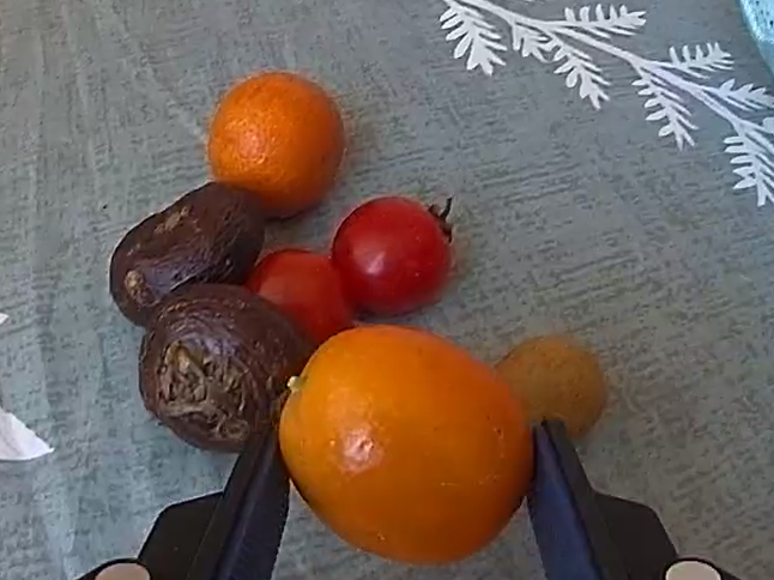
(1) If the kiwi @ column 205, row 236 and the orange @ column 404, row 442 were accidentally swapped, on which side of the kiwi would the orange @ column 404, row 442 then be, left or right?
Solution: Left
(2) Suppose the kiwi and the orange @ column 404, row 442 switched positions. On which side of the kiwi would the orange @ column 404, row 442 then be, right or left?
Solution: Left
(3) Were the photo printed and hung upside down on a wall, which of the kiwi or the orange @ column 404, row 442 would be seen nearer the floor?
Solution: The kiwi
